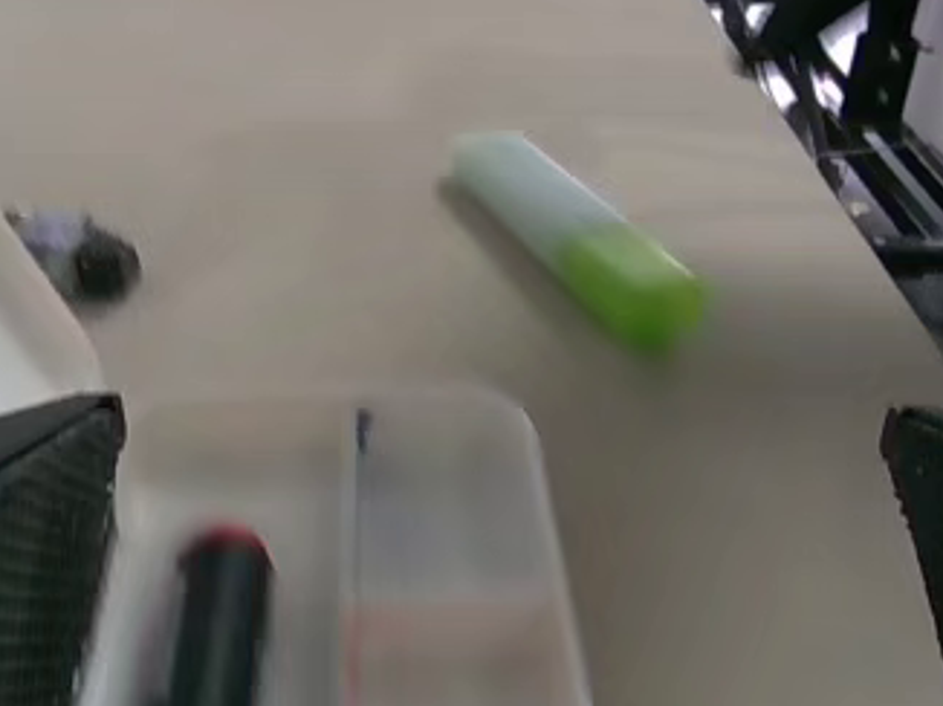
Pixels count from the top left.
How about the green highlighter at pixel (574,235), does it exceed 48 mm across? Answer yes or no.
No

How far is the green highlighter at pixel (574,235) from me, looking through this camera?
It's about 297 mm away.

